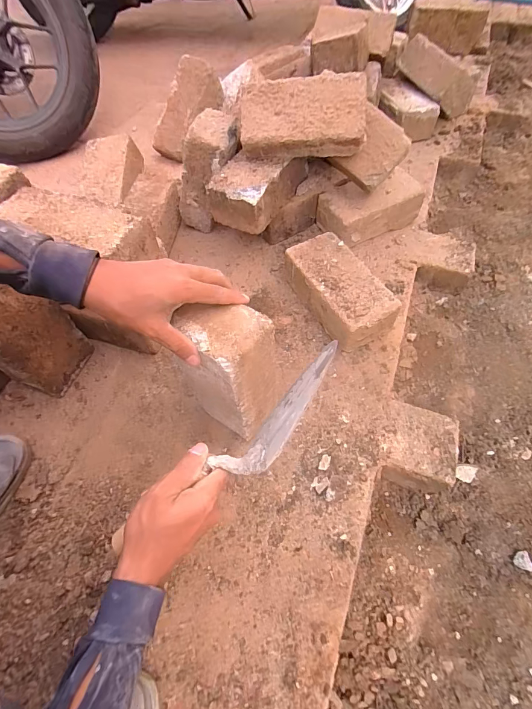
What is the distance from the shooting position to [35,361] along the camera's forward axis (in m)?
0.490

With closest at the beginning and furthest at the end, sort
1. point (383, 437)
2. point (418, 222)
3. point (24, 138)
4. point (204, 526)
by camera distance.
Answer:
point (204, 526), point (383, 437), point (418, 222), point (24, 138)

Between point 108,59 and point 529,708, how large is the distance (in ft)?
7.115

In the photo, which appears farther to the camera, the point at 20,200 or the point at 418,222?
the point at 418,222

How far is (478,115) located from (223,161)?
2.860ft

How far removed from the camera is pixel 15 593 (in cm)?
41.9

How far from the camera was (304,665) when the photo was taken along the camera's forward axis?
1.222 ft

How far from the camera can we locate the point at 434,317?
713mm

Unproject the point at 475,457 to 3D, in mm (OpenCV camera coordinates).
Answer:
(341, 169, 550)

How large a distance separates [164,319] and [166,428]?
252mm

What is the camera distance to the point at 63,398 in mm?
565

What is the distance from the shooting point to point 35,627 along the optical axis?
399 mm

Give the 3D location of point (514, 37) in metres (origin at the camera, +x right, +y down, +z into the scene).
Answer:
(1.092, -1.394, 1.481)

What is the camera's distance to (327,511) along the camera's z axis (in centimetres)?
45.2

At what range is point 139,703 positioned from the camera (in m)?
0.346

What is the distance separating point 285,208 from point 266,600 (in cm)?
66.1

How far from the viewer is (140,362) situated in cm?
59.2

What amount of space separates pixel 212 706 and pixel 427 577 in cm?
31.4

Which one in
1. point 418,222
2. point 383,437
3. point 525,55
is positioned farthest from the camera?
point 525,55

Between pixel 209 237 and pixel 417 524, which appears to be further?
pixel 209 237

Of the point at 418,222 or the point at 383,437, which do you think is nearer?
the point at 383,437

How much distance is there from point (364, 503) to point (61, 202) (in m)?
0.595

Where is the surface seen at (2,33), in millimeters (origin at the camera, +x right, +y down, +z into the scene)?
(-698, -851, 892)
